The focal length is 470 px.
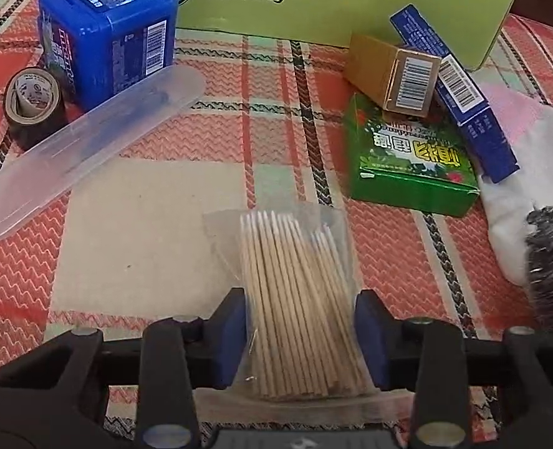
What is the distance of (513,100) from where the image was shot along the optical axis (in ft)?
0.813

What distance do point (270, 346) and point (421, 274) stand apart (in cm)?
7.9

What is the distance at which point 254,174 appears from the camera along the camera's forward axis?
20.8cm

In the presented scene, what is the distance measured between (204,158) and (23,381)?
0.488 feet

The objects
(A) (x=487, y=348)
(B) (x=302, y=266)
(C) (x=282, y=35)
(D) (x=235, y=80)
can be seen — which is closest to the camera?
(A) (x=487, y=348)

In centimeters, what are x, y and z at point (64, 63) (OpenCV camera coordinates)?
(-10.6, -7.7, 20.1)

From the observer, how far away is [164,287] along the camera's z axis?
0.166m

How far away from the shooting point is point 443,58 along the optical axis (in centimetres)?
20.5

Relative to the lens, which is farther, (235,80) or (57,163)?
(235,80)

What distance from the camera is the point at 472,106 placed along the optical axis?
0.194 m

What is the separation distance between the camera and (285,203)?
0.661 ft

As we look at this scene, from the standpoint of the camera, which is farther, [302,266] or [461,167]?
[461,167]

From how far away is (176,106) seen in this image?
0.226 m

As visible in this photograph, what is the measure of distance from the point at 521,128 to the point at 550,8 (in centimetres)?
32.9

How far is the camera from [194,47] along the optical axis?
0.263 metres

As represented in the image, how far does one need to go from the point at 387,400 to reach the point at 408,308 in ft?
0.148

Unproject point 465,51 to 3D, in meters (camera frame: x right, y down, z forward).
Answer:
(0.135, -0.123, 0.296)

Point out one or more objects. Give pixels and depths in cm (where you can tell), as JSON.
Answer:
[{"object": "blue cube tin", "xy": [103, 33], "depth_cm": 18.4}, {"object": "clear plastic case", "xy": [84, 146]}, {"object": "flat blue box", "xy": [471, 96], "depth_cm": 19.6}, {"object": "green packet", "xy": [403, 153], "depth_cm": 20.8}, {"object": "glove", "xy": [552, 177], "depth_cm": 22.7}, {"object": "dark tape roll", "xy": [32, 106], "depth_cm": 19.1}]
